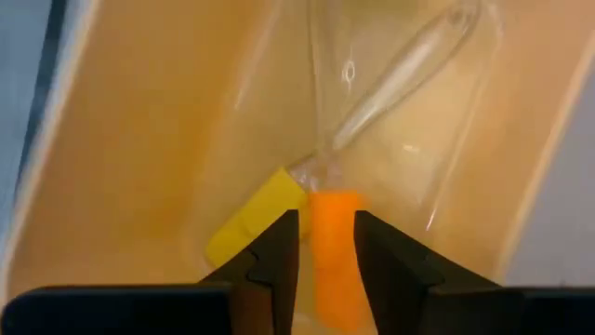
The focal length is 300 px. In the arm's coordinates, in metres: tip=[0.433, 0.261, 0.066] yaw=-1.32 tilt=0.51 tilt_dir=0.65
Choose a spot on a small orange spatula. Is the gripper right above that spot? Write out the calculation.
Small orange spatula: at (333, 251)
Going straight down, the gripper lands at: (334, 220)
Offset right in the picture ≈ -0.001 m
Offset up in the picture ≈ -0.013 m
Picture right, in the arm's axes = (cos(yaw), sin(yaw)) = (cos(-1.32), sin(-1.32)) = (0.248, -0.969)
Picture up, in the arm's axes = (-sin(yaw), cos(yaw)) = (0.969, 0.248)
Move = offset right * picture right + offset up * picture up = -0.001 * (0.248, -0.969) + (-0.013) * (0.969, 0.248) = (-0.013, -0.002) m
Target = tip + move = (0.433, 0.261) + (-0.013, -0.002) = (0.420, 0.259) m
Distance to move = sqrt((-0.013)^2 + (-0.002)^2) = 0.013 m
Lined up (within 0.02 m)? 0.013 < 0.02, so yes
